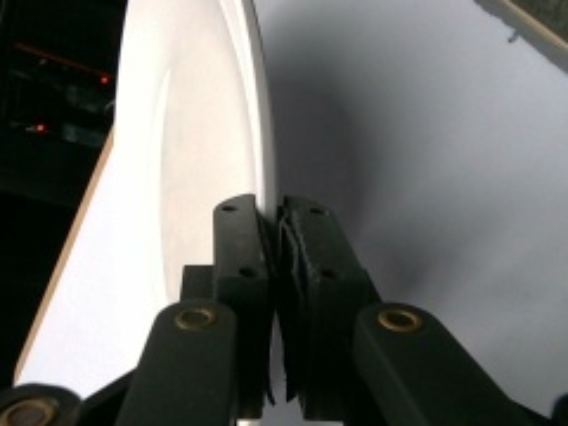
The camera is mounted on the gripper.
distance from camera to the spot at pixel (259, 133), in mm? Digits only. 102
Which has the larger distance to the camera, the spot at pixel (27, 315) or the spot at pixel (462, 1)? spot at pixel (27, 315)
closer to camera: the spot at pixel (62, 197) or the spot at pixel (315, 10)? spot at pixel (315, 10)
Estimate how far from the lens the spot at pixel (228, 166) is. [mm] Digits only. 178
